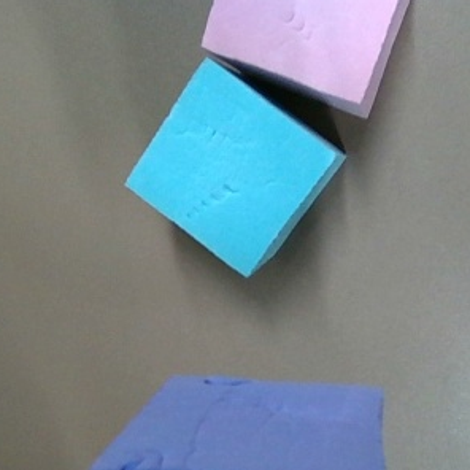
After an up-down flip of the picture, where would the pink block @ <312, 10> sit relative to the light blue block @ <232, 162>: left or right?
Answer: right
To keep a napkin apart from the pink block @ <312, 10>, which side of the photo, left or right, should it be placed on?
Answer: left
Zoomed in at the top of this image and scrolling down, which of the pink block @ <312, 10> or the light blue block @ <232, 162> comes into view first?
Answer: the pink block
